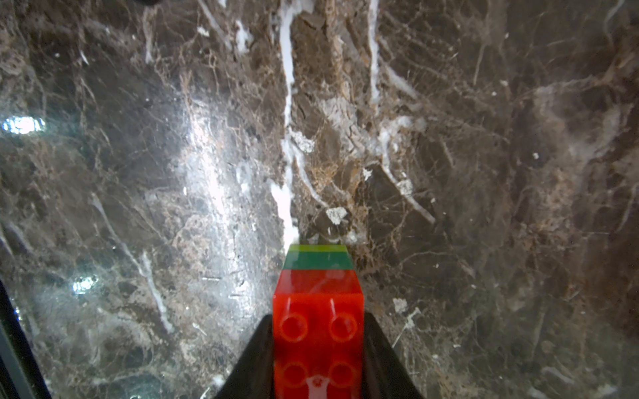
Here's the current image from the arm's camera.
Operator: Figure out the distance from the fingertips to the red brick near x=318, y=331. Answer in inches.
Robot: Approximately 0.7 inches
